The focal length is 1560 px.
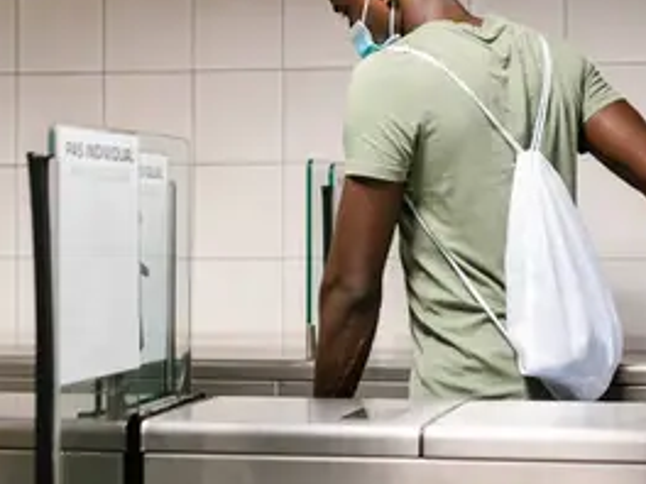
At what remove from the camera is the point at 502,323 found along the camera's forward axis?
243cm

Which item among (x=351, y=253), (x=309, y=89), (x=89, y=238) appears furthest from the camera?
(x=309, y=89)

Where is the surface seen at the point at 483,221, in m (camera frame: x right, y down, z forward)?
(0.25, -0.03, 2.45)

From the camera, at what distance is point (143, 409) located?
2.12 meters

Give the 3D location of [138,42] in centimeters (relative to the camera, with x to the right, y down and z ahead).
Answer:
(-49, -54, 423)

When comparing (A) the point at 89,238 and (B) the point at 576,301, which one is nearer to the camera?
(A) the point at 89,238

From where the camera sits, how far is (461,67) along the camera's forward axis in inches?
96.0

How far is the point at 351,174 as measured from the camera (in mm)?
2367

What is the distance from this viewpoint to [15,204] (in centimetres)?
433

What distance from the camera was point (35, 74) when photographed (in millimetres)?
4314

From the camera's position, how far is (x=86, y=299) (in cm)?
198

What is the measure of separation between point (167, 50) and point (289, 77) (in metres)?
0.35

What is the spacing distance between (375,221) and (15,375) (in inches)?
49.1

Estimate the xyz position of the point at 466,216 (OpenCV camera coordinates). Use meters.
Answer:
(0.23, -0.04, 2.45)

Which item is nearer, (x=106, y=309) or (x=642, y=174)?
(x=106, y=309)

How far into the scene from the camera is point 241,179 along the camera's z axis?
417 cm

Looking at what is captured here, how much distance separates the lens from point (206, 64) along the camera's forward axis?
13.7 feet

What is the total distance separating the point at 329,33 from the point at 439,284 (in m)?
1.74

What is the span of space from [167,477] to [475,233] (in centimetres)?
68

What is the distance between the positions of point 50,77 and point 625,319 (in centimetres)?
168

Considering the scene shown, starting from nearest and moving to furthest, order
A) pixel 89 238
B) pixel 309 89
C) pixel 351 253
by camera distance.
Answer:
pixel 89 238
pixel 351 253
pixel 309 89

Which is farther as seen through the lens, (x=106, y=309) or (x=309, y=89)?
(x=309, y=89)

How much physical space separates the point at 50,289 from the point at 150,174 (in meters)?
0.35
